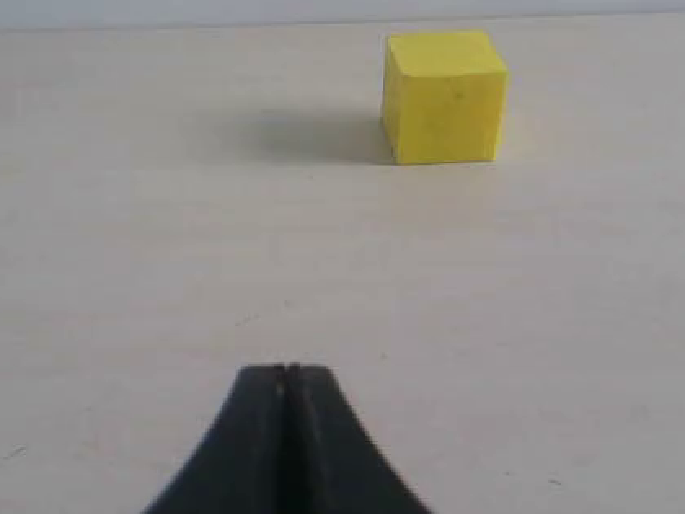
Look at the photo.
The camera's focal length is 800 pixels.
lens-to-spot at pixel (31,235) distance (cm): 43.1
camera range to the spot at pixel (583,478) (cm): 31.7
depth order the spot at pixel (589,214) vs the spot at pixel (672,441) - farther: spot at pixel (589,214)
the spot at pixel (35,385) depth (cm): 34.7
